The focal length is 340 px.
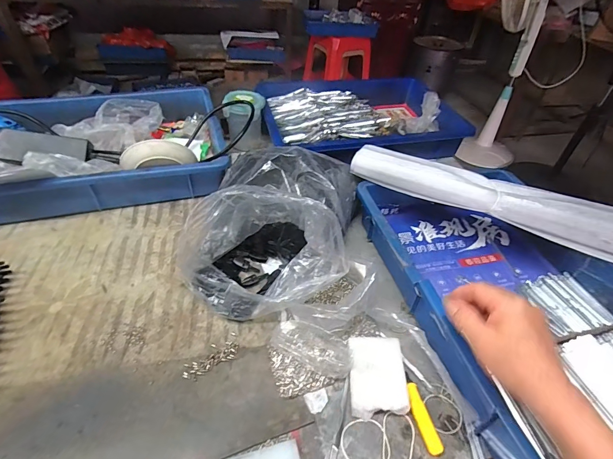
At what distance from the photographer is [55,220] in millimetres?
542

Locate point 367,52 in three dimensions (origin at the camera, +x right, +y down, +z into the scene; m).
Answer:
(0.329, -0.961, 1.855)

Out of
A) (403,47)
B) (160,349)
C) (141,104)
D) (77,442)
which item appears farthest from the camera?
(403,47)

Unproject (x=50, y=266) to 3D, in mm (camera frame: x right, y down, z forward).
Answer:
(-362, 53, 484)

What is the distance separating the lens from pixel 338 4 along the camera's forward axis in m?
2.107

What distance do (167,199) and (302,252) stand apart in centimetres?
27.8

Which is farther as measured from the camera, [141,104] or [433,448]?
[141,104]

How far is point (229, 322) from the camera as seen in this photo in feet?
1.453

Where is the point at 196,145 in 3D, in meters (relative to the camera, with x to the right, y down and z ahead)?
(-0.214, -0.163, 0.667)

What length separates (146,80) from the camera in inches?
83.11

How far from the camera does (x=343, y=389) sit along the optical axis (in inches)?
15.28

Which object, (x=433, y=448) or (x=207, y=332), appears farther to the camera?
(x=207, y=332)

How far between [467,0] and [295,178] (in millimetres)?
1981

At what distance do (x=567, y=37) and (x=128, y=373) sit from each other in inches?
86.83

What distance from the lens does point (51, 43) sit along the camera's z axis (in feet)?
5.453

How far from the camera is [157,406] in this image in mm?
363

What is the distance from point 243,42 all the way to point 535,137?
1.855m

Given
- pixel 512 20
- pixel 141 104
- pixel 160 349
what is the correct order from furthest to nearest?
1. pixel 512 20
2. pixel 141 104
3. pixel 160 349

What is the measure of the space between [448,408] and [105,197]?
57.4 cm

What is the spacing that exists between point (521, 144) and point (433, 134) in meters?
1.760

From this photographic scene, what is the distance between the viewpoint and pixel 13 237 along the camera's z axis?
51.7 centimetres

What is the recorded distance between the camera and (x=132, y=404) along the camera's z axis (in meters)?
0.361
